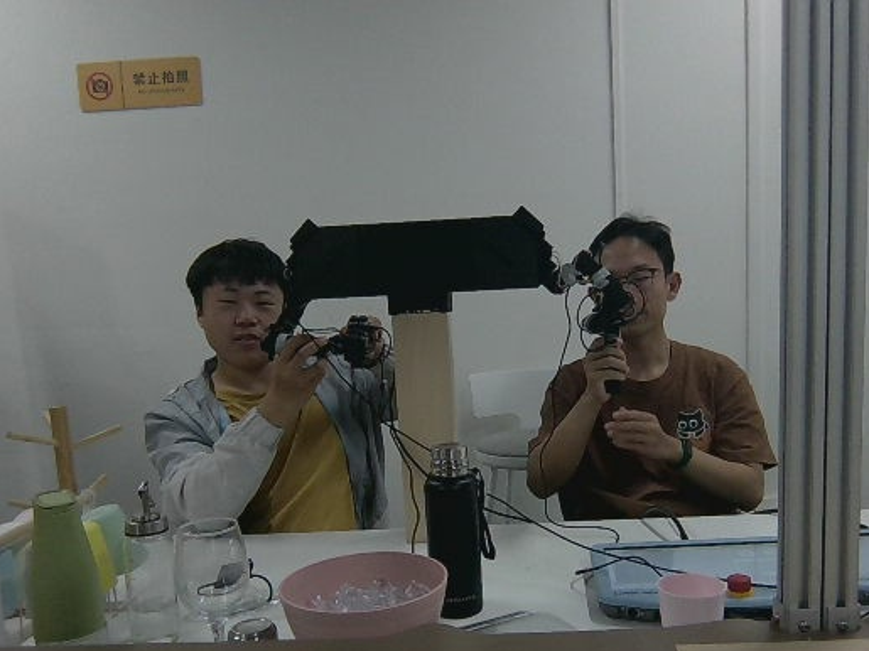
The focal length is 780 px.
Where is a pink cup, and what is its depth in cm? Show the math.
Location: (690, 597)
Edges: (660, 601), (724, 596)
Size in pixels = sqrt((724 - 660)**2 + (601 - 596)**2) = 64 px
True size ~ 6.8 cm
Depth = focal length * true size / size in pixels = 780 * 6.8 / 64 = 82.9 cm
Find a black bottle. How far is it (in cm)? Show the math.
Location: (459, 535)
Edges: (427, 535), (486, 525)
Size in pixels = sqrt((486 - 427)**2 + (535 - 525)**2) = 60 px
True size ~ 7.8 cm
Depth = focal length * true size / size in pixels = 780 * 7.8 / 60 = 101.4 cm
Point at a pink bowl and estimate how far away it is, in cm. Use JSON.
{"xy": [395, 565], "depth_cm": 100.2}
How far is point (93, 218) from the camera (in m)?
2.624
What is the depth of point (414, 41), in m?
2.504
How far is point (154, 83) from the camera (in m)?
2.558
